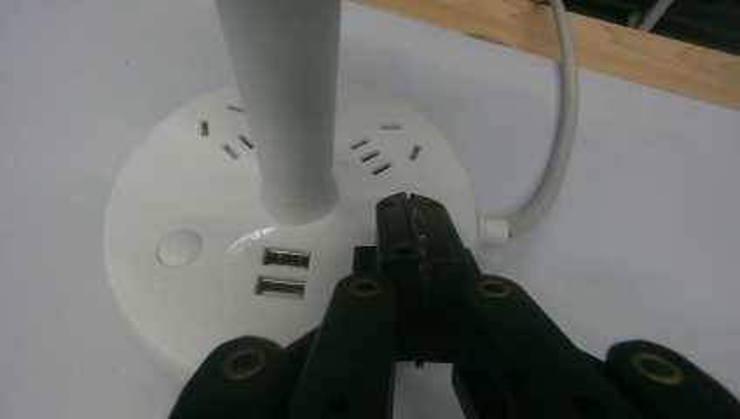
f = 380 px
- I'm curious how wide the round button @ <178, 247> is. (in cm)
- About 1.2 cm
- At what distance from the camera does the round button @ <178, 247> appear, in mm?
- About 108 mm
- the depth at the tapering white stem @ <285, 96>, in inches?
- About 3.0 in
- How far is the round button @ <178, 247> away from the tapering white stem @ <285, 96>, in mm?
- About 59 mm
